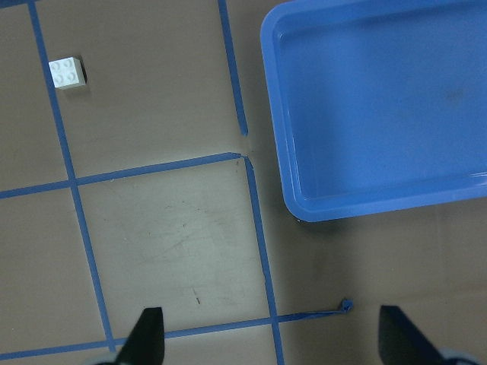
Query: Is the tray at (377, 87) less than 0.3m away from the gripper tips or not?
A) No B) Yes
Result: A
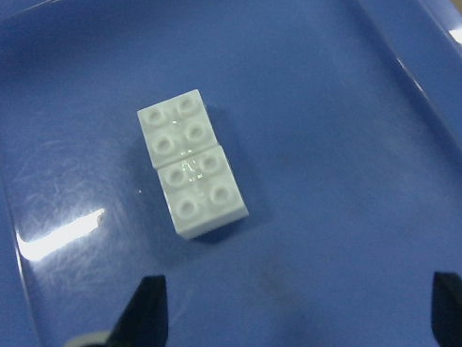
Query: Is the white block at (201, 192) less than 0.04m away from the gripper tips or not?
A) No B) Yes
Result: A
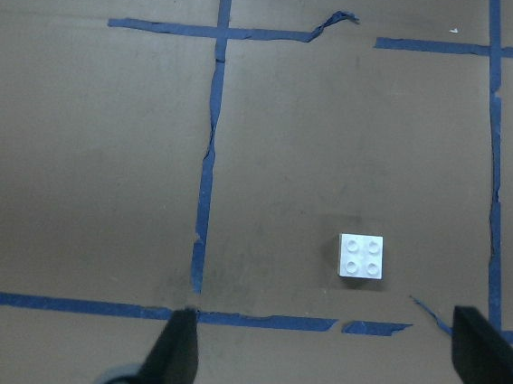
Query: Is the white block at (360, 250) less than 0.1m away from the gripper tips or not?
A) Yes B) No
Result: B
